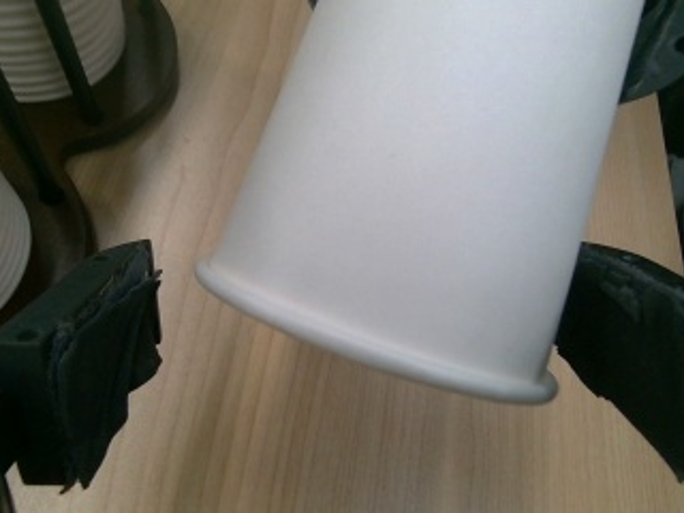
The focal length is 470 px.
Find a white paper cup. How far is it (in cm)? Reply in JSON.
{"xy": [396, 251], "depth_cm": 5.8}
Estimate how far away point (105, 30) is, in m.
0.182
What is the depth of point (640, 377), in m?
0.072
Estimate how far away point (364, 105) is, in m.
0.063
